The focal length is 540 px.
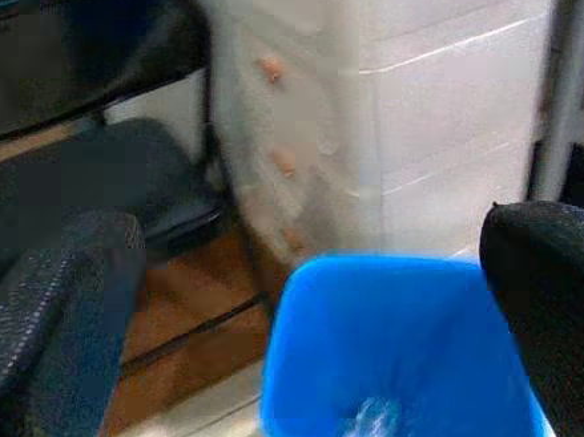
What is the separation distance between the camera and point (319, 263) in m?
0.697

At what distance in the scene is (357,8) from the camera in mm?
523

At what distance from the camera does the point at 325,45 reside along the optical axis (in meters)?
0.578

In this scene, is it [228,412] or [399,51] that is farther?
[228,412]

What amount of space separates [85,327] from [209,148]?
67.7 centimetres

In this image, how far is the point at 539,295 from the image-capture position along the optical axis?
0.084 meters

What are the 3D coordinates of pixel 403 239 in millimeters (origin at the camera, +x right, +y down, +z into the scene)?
(153, 29, 754)

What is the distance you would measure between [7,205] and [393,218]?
22.54 inches

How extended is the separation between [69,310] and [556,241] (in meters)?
0.069

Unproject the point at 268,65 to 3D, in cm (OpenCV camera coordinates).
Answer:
(-3.4, -21.8, 76.2)

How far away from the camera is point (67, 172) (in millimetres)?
848

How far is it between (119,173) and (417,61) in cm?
48.6

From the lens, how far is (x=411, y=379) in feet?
2.620

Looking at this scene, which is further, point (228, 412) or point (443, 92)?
point (228, 412)

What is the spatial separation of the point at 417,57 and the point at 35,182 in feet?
1.995

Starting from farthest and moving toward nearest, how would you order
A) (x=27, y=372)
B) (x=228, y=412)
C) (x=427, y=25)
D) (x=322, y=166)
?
(x=228, y=412), (x=322, y=166), (x=427, y=25), (x=27, y=372)

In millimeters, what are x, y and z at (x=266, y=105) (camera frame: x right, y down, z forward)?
(-40, -178, 846)

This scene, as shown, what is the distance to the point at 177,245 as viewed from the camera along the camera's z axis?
2.427ft

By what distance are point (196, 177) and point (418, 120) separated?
33.8 cm

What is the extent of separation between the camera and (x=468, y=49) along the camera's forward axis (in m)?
0.612

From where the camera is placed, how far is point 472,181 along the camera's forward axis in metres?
0.756

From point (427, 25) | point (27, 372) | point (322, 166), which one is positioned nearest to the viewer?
point (27, 372)

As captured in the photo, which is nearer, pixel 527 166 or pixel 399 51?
pixel 399 51
